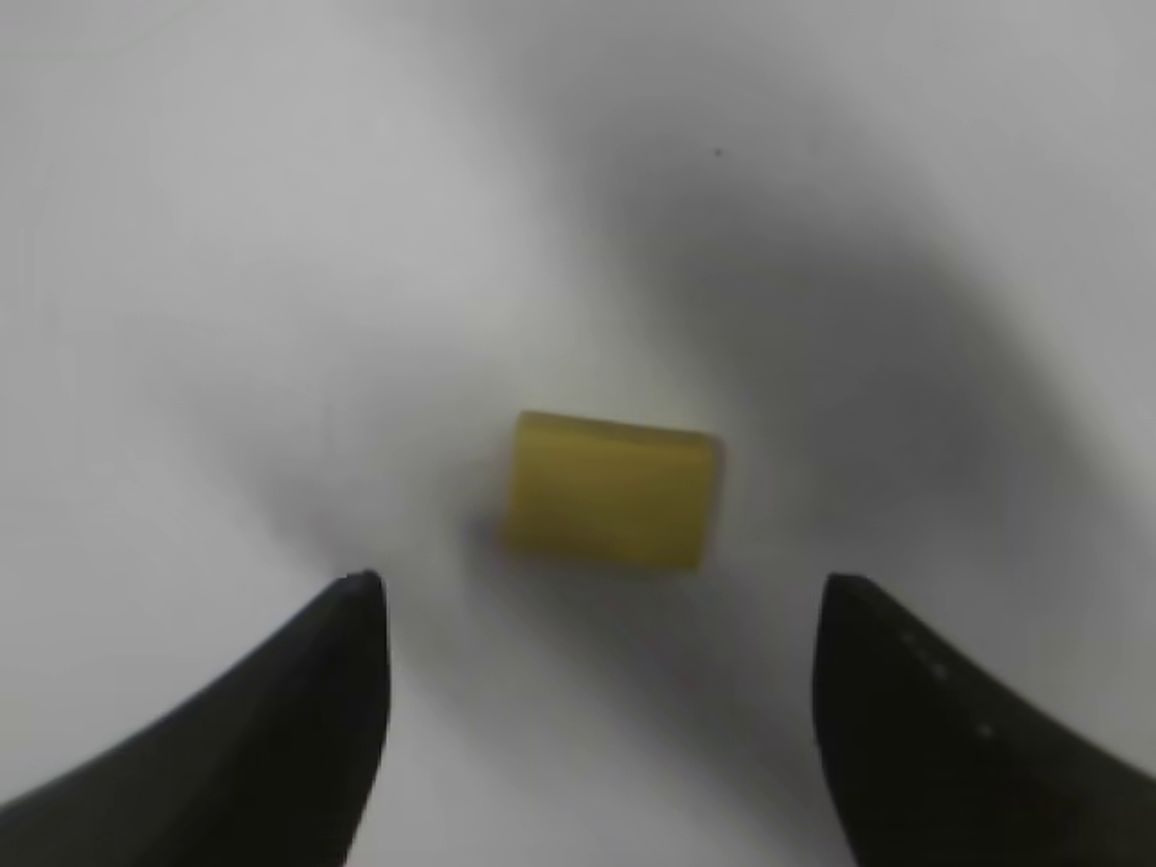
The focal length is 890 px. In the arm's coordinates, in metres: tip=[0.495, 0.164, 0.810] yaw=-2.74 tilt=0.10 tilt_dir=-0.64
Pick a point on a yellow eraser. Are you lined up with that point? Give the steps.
Yellow eraser: at (611, 492)
Going straight down, the gripper lands at: (604, 563)
Gap right in the image ≈ 0.002 m
Gap up in the image ≈ 0.017 m
Image right, in the arm's axes = (cos(yaw), sin(yaw)) = (cos(-2.74), sin(-2.74)) = (-0.920, -0.391)
Image up, in the arm's axes = (-sin(yaw), cos(yaw)) = (0.391, -0.920)
Move = gap right × image right + gap up × image up = 0.002 × (-0.920, -0.391) + 0.017 × (0.391, -0.920) = (0.005, -0.016) m
New position = tip + move = (0.495, 0.164) + (0.005, -0.016) = (0.500, 0.148) m
Distance to move = √(0.005² + (-0.016)²) = 0.017 m
Lined up (within 0.02 m)? 0.017 < 0.02, so yes
